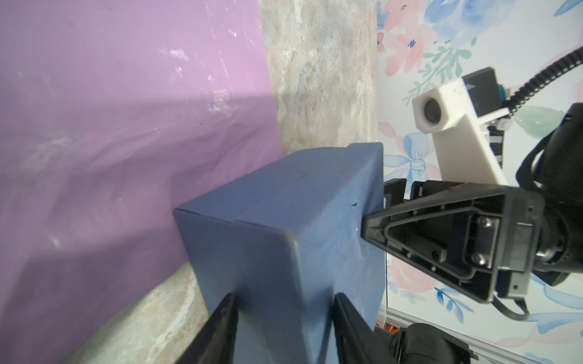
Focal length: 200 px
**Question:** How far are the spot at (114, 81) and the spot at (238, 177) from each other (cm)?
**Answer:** 7.5 cm

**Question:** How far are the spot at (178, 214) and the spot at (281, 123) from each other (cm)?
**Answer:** 10.8 cm

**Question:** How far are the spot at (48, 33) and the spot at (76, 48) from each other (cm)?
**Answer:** 0.7 cm

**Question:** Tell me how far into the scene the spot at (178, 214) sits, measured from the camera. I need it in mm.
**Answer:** 102 mm

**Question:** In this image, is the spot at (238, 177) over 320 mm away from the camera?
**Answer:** no

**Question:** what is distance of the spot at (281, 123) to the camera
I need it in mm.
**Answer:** 175 mm

